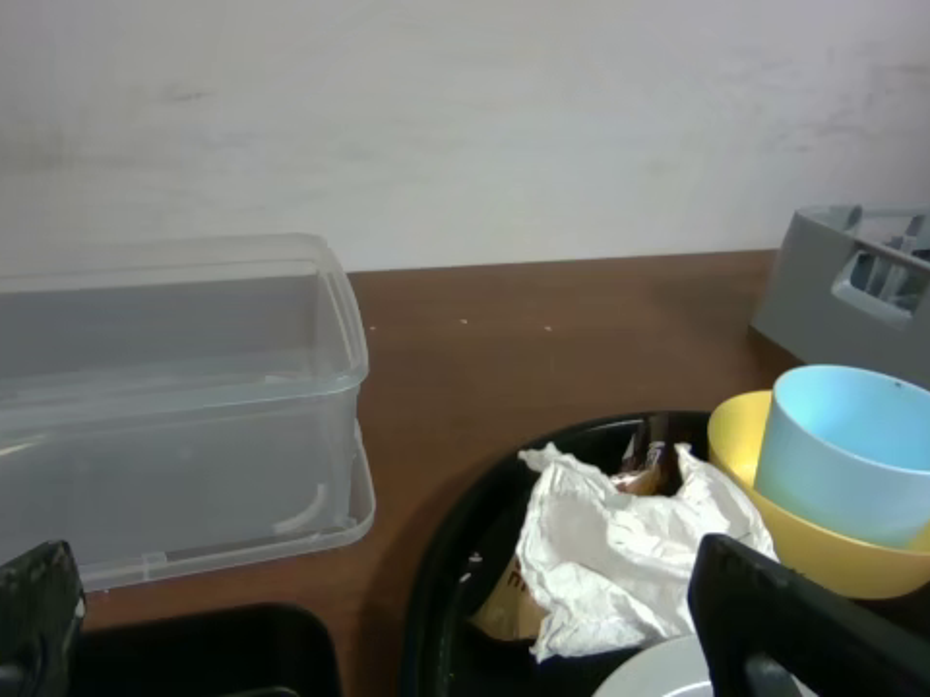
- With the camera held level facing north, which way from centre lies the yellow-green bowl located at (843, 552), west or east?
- east
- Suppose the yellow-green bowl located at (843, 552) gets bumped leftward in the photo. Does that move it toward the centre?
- yes
